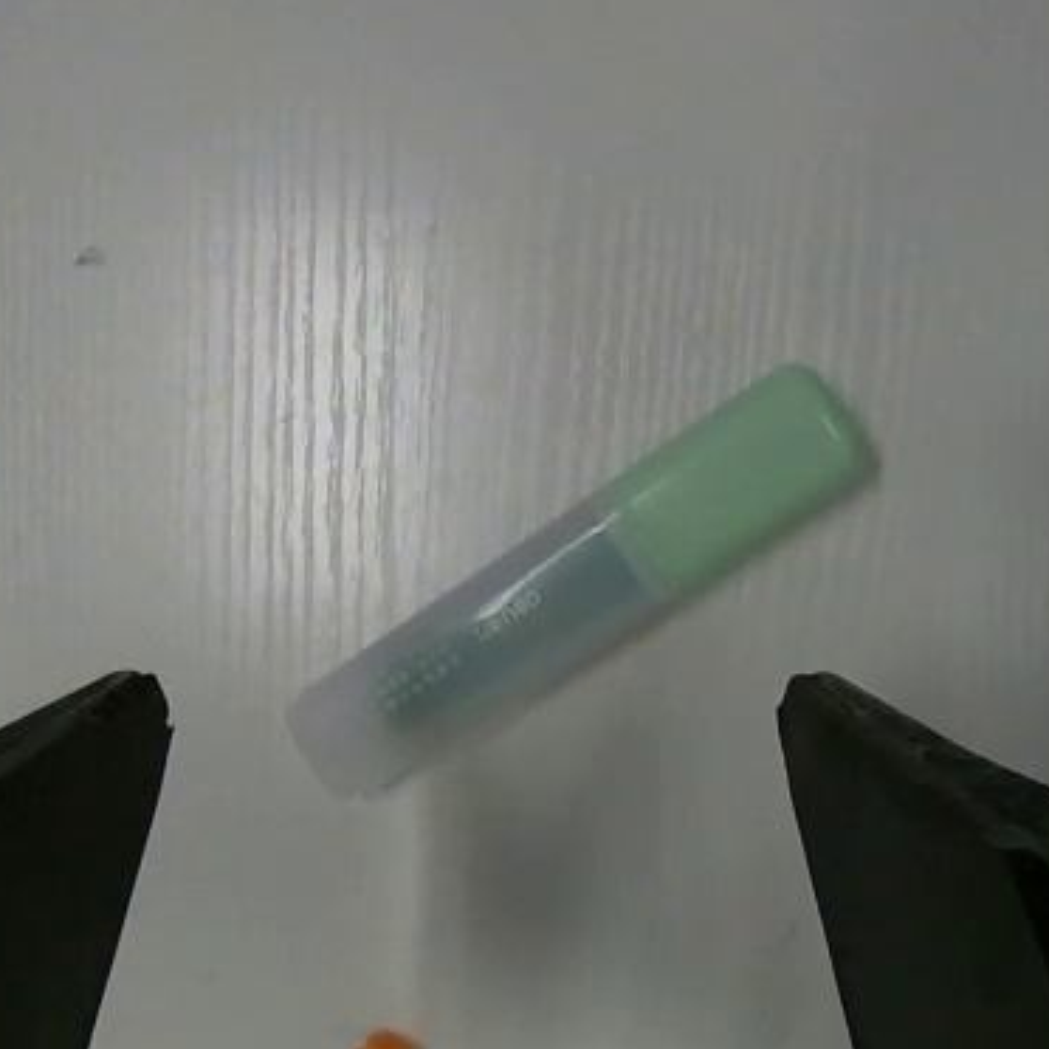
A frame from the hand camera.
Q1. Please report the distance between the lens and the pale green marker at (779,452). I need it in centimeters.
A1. 19.5 cm.

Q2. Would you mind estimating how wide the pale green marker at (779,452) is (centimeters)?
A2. 2.5 cm.

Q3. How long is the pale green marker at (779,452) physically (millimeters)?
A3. 120 mm.

